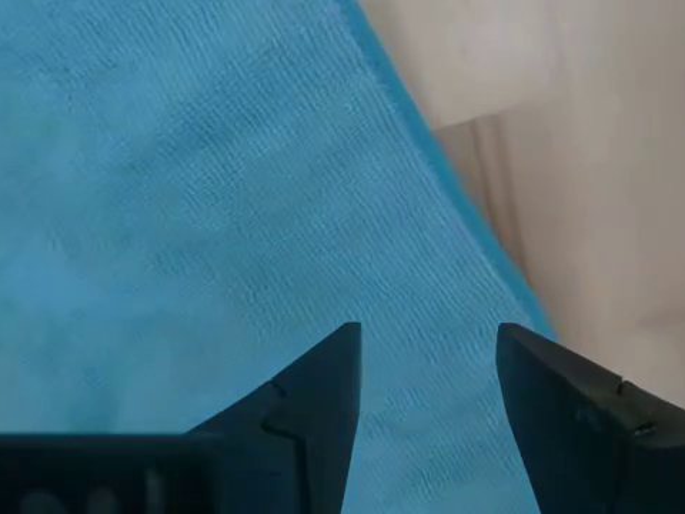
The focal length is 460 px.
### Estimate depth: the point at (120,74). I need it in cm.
About 13.6 cm

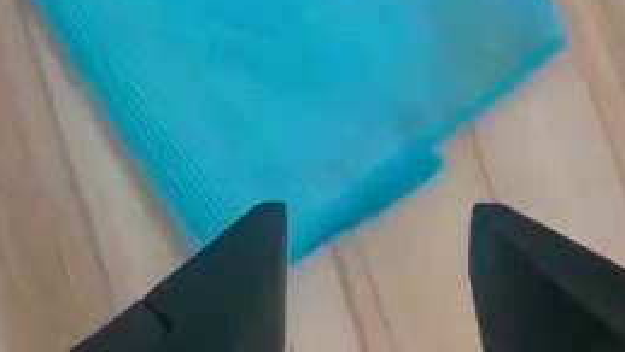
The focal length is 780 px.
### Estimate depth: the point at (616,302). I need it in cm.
About 7.6 cm

